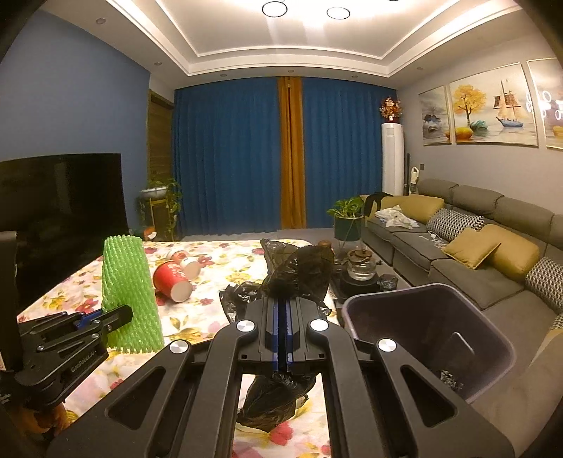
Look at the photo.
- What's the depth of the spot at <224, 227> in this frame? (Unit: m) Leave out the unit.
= 3.22
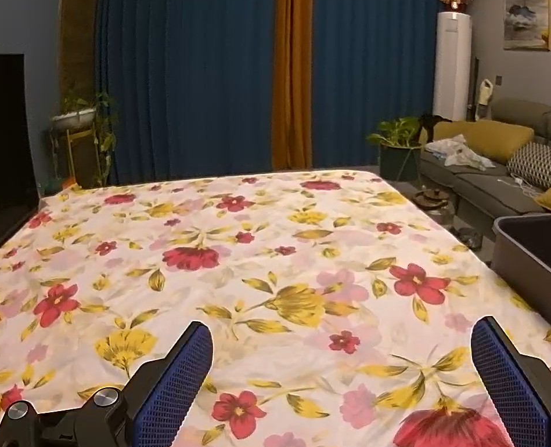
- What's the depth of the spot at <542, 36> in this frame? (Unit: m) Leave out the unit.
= 1.92
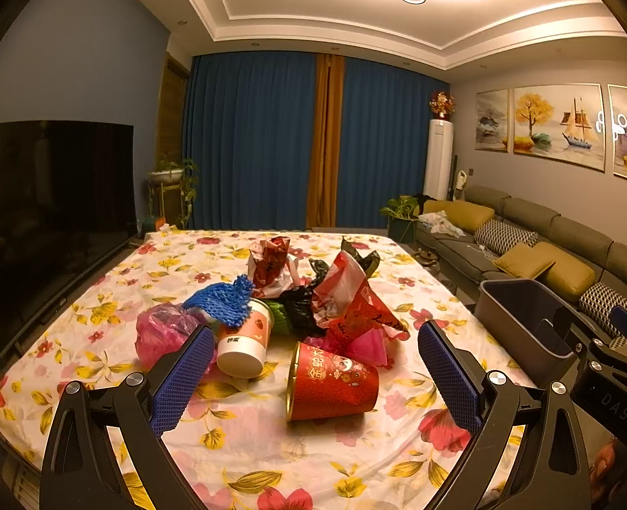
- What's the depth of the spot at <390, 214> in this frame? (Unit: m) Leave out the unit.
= 1.44
